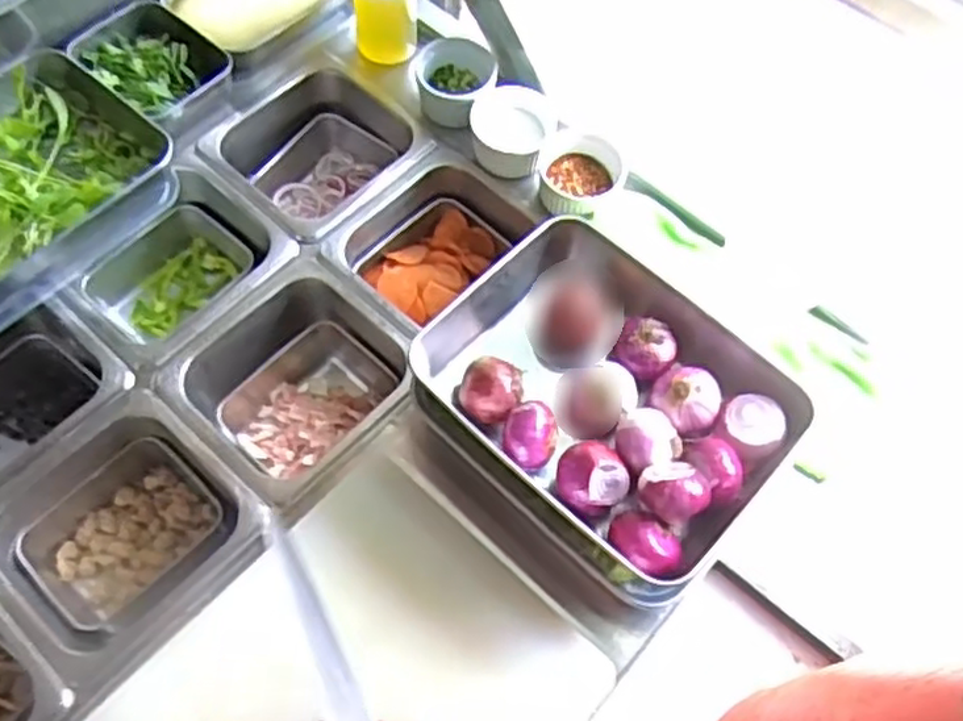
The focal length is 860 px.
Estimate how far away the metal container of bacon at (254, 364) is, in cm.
73.9
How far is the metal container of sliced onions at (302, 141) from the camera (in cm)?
84.9
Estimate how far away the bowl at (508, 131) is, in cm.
79.8
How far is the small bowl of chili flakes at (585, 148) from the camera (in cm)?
79.2
